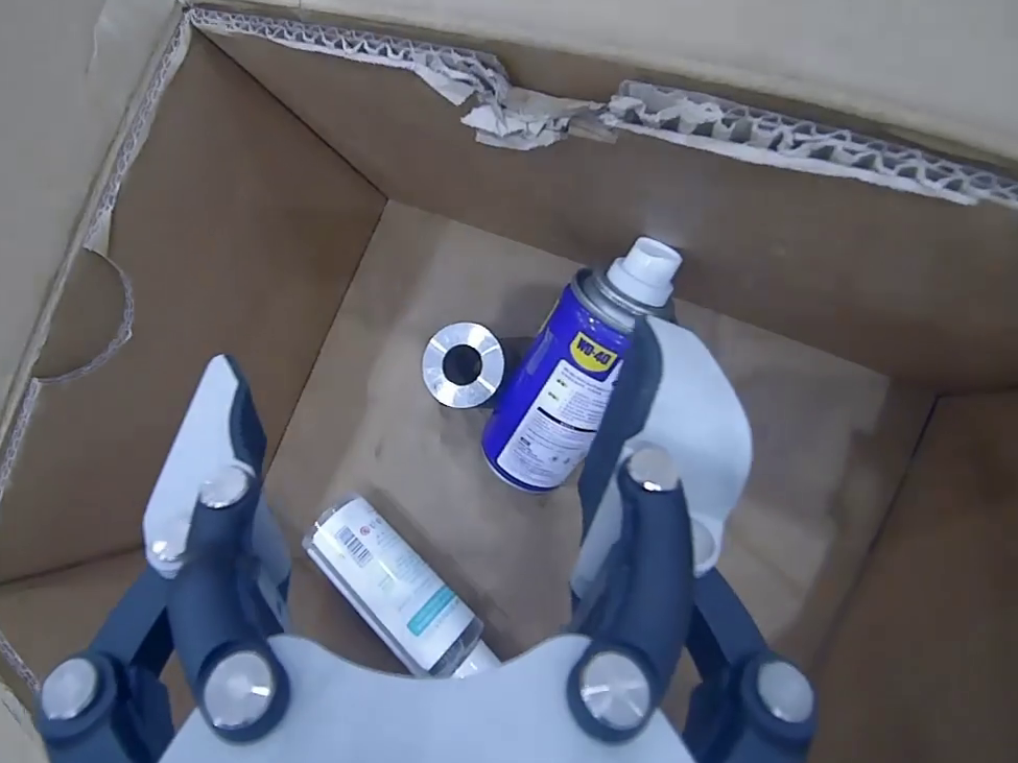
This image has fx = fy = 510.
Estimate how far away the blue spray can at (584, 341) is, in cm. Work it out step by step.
True span ≈ 11.6 cm
Edge pixels: (509, 483), (641, 237)
Span in pixels = √((641 − 509)² + (483 − 237)²) = 279 px
Depth = focal length × true span ÷ span in pixels = 510 × 11.6 ÷ 279 = 21.2 cm
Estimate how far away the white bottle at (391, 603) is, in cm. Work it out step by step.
True span ≈ 3.8 cm
Edge pixels: (367, 625), (432, 568)
Span in pixels = √((432 − 367)² + (625 − 568)²) = 86 px
Depth = focal length × true span ÷ span in pixels = 510 × 3.8 ÷ 86 = 22.5 cm
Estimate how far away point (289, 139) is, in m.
0.235
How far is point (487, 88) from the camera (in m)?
0.139
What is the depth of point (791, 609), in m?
0.216
